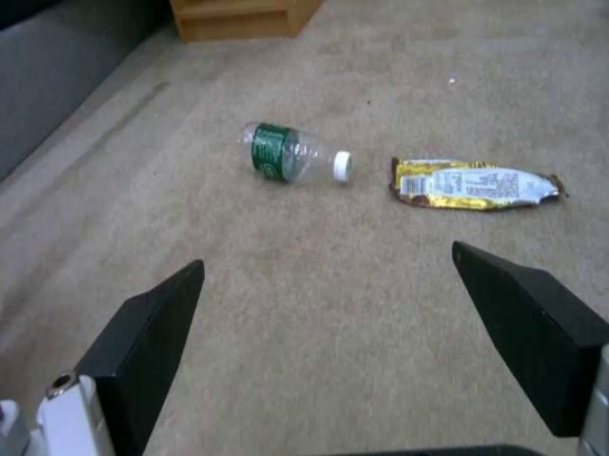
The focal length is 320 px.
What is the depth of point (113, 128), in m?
0.71
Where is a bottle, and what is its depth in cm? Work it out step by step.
Position in the image: (293, 154)
Opposite edges: (250, 147), (351, 168)
Size in pixels = sqrt((351 - 250)^2 + (168 - 147)^2) = 103 px
Physical size: about 14.9 cm
Distance = focal length * physical size / size in pixels = 320 * 14.9 / 103 = 46.3 cm
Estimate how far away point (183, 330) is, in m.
0.11
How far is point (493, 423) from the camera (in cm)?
25.5
